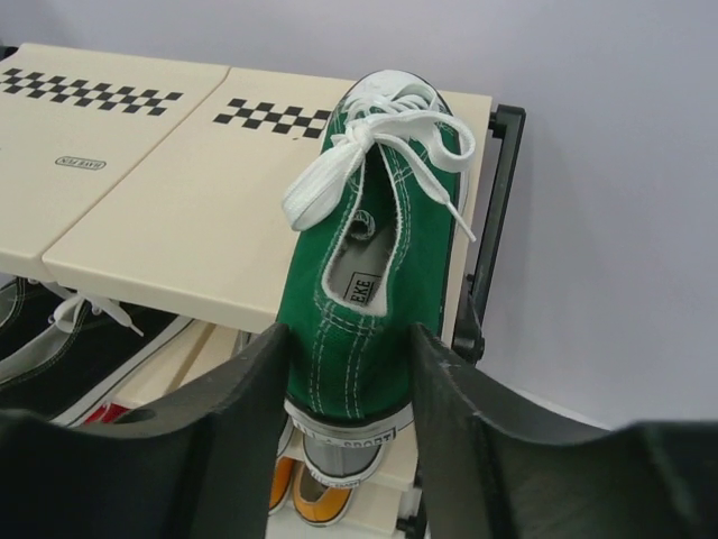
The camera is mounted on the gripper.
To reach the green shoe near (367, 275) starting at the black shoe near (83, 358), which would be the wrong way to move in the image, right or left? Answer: left
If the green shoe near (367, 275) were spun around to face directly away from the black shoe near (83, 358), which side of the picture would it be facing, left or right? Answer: right
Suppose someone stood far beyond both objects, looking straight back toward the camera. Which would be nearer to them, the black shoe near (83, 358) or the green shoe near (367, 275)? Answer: the black shoe
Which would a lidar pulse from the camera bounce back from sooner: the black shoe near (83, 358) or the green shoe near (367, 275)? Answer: the green shoe
